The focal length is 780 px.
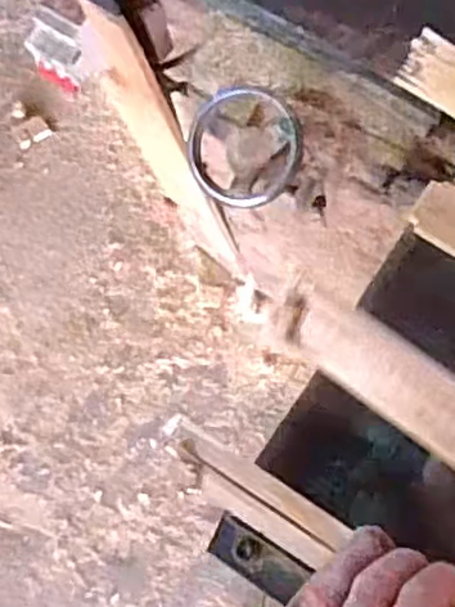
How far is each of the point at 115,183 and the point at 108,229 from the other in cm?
8.8

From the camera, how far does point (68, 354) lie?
4.381 feet

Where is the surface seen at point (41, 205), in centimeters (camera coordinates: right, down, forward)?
(-32.9, -17.6, 141.8)

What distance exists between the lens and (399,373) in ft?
1.446

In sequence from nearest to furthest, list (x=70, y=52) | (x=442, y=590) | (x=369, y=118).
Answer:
(x=442, y=590) → (x=369, y=118) → (x=70, y=52)

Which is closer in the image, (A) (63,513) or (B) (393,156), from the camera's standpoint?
(B) (393,156)

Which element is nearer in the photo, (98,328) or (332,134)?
(332,134)

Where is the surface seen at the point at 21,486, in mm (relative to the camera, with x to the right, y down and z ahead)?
(-328, 293, 1291)

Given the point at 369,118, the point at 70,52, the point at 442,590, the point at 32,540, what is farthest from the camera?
the point at 32,540

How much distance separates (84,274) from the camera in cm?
137.3

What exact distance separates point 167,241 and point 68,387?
296mm

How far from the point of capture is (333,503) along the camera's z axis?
1.626 ft

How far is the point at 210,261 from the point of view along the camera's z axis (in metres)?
1.340

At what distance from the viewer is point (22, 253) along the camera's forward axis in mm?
1397

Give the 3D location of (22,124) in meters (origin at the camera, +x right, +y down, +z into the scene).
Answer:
(-0.371, -0.327, 1.447)

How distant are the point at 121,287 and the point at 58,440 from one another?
0.273 m

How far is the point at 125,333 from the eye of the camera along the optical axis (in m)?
1.342

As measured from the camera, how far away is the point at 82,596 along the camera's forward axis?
1228 millimetres

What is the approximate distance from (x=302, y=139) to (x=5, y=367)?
84.6 cm

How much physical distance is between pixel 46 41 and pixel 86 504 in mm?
768

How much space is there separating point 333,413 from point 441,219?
0.156 m

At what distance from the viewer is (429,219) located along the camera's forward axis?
0.539 meters

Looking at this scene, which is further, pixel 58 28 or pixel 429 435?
pixel 58 28
